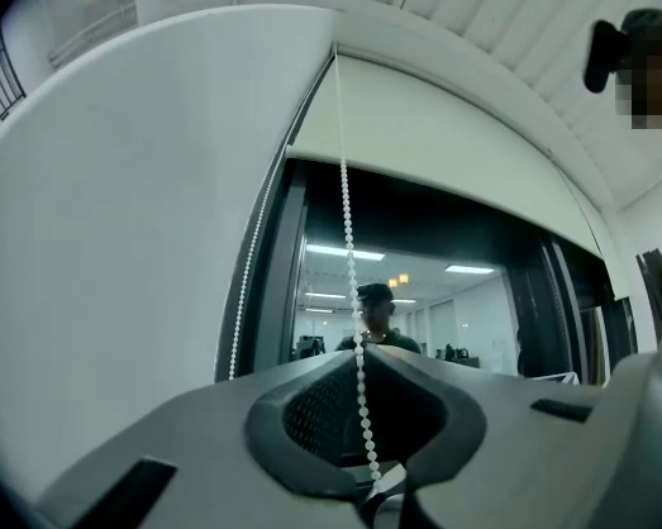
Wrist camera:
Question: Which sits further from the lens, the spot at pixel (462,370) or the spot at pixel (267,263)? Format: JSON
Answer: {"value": "spot at pixel (267,263)"}

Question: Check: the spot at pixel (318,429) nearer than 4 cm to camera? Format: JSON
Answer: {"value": false}

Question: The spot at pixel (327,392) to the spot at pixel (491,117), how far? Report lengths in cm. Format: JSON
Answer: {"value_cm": 137.9}

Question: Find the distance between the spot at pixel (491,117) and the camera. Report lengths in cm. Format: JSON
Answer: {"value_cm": 66.4}

